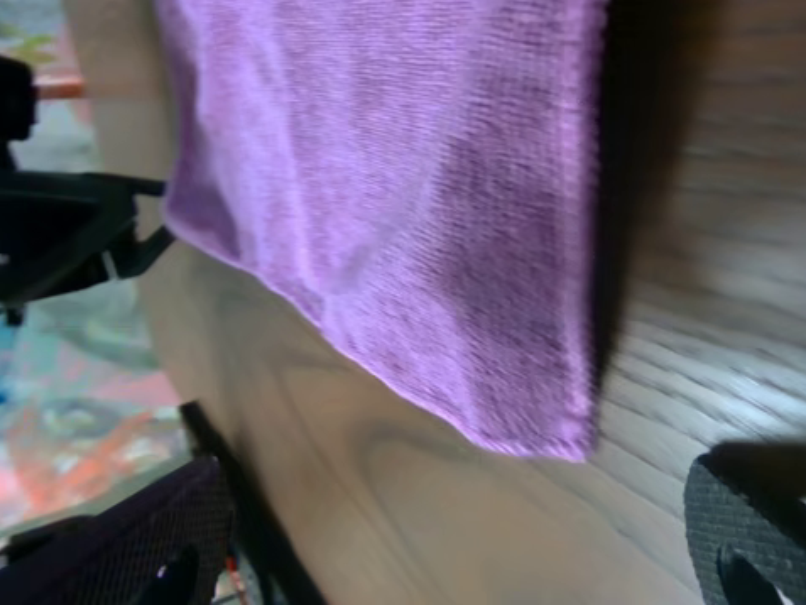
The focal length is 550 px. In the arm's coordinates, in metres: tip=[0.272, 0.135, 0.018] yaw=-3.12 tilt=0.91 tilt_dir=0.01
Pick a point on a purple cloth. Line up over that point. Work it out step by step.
Purple cloth: pixel (382, 181)
Going straight down, the gripper lands at: (570, 431)
Offset right in the picture: about -0.070 m
Offset up in the picture: about 0.039 m
Picture right, in the arm's axes = (cos(yaw), sin(yaw)) = (cos(-3.12), sin(-3.12)) = (-1.000, -0.022)
Picture up, in the arm's axes = (-sin(yaw), cos(yaw)) = (0.022, -1.000)
Move = offset right * picture right + offset up * picture up = -0.070 * (-1.000, -0.022) + 0.039 * (0.022, -1.000) = (0.071, -0.037) m
Target = tip + move = (0.272, 0.135) + (0.071, -0.037) = (0.343, 0.098) m
Length of the move = sqrt(0.071^2 + (-0.037)^2) = 0.080 m
Lined up before the move (within 0.02 m)? 0.080 >= 0.02, so no
